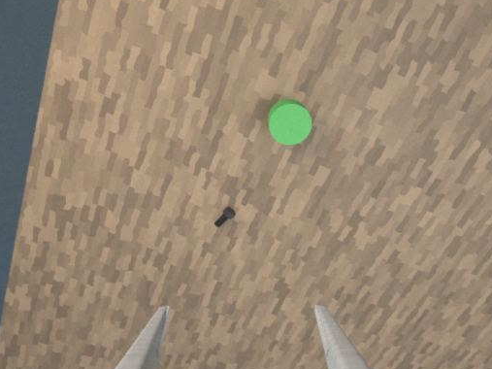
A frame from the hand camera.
> How much should the hand move up or down, in its own frame, to line up with the cylinder? Answer in m.
Up by 0.005m.
> I need the approach-axis distance from the fingertips to the cylinder. Answer in m.
0.288m.
> how do i move the hand so it points straight at the point at (368, 10), left/right and up/down
Answer in m.
Right by 0.145m; up by 0.130m.
> The bolt sits on which side of the fingers, left or right?
Left.
> Sideways distance, fingertips to the cylinder? Answer in m.
Right by 0.057m.
> right of the claw: the point at (139, 166)?
No.
> Would you say the point at (407, 247) is left or right of the gripper?
Right.
